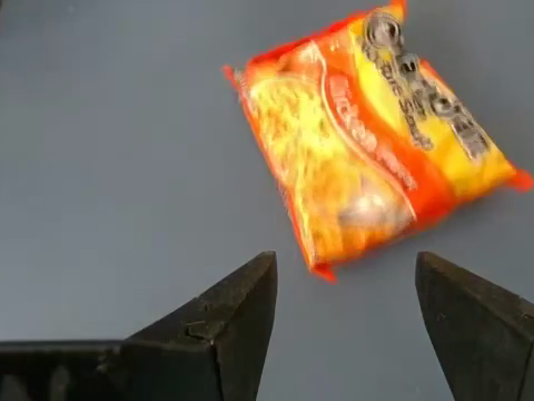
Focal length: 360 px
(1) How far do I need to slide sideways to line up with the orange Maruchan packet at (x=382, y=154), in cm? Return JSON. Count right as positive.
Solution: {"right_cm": 2.1}
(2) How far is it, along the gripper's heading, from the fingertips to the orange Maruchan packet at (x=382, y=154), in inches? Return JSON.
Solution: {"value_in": 2.7}
